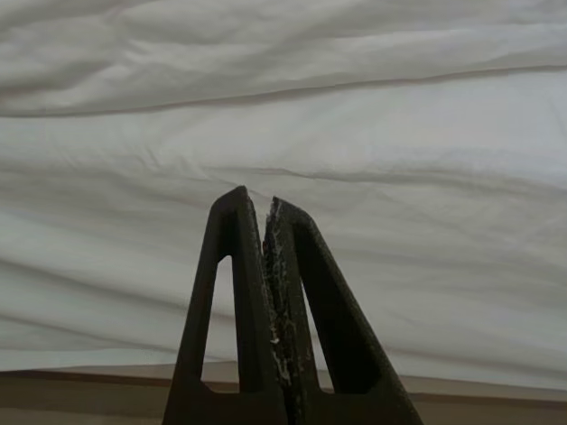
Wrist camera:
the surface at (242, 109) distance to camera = 332 millimeters
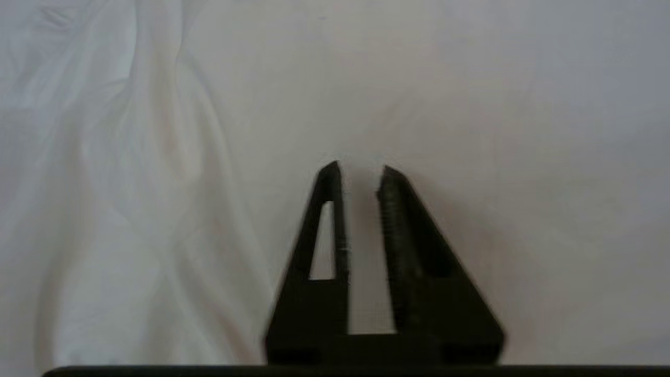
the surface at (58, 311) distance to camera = 140 millimeters
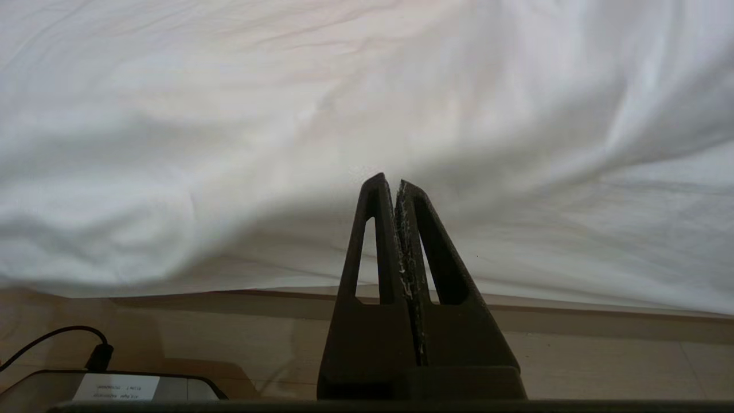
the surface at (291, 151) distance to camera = 287 millimeters
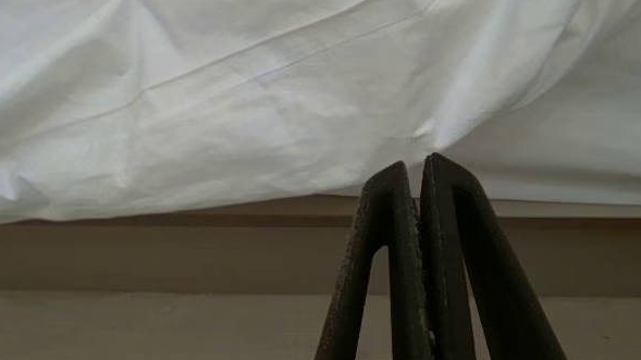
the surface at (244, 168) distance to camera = 350 millimeters
